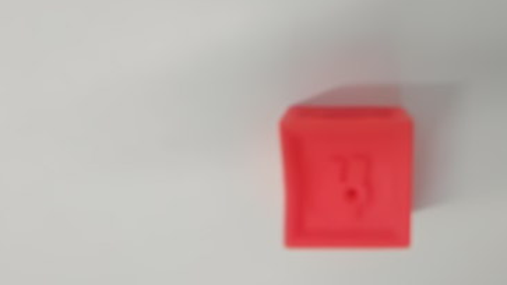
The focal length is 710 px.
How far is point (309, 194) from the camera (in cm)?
29.4
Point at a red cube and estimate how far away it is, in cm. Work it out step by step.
Position in the image: (348, 155)
Edges: (285, 176), (411, 176)
Span in pixels = 411 - 285 = 126 px
Physical span ~ 5.2 cm
Depth = focal length * physical span / span in pixels = 710 * 5.2 / 126 = 29.3 cm
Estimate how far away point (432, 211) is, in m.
0.347
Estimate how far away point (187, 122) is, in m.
0.336
